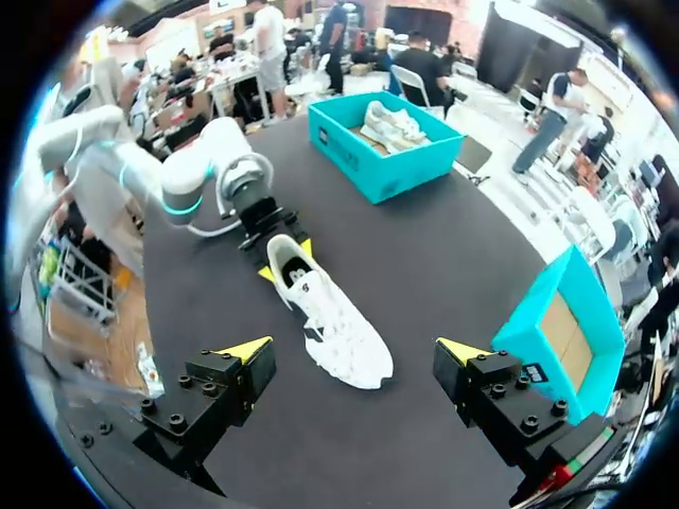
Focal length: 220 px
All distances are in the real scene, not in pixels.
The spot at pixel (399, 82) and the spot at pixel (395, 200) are 1.867m apart.
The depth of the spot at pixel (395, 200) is 0.540m.
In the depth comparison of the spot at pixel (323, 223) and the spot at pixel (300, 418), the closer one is the spot at pixel (300, 418).
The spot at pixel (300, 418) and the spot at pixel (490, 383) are 0.362m apart.
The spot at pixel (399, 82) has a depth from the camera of 1.568m.
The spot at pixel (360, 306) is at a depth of 0.410m.
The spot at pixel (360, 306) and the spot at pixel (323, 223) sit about 0.210m from each other.
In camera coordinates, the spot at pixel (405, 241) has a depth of 0.483m.
